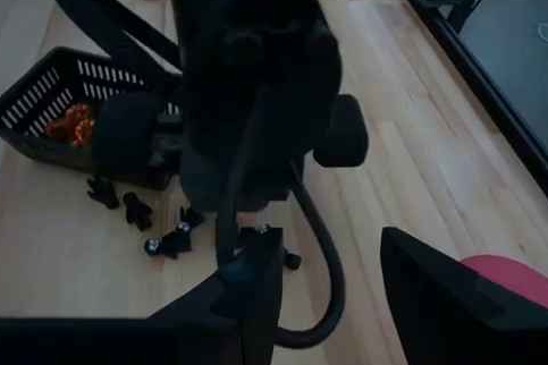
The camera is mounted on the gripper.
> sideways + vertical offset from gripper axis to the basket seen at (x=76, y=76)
left: 21.8cm; up: 2.6cm
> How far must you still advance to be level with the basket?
26.1cm
